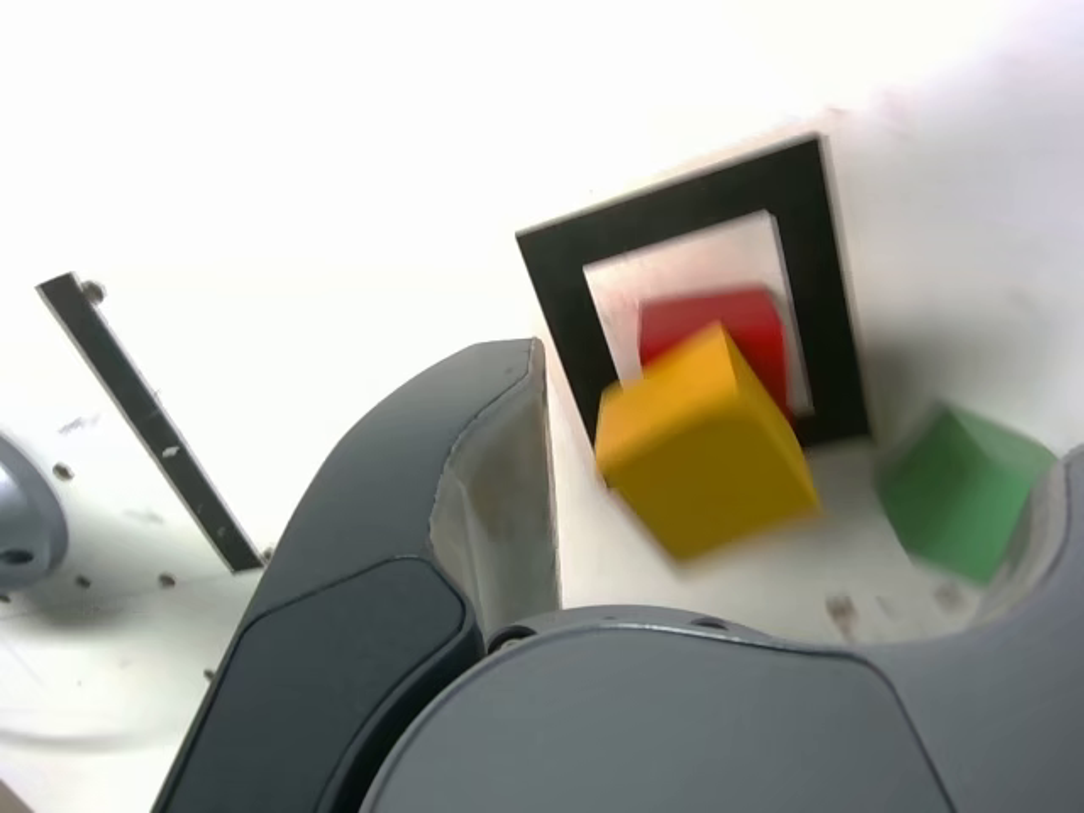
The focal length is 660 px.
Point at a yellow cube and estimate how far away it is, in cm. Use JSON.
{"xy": [698, 447], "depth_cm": 15.2}
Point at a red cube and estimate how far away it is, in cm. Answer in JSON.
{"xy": [747, 312], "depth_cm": 19.2}
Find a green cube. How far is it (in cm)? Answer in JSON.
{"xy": [954, 490], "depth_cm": 20.1}
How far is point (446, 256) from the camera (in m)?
0.225
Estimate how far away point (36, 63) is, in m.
0.218
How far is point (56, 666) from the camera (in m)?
0.373
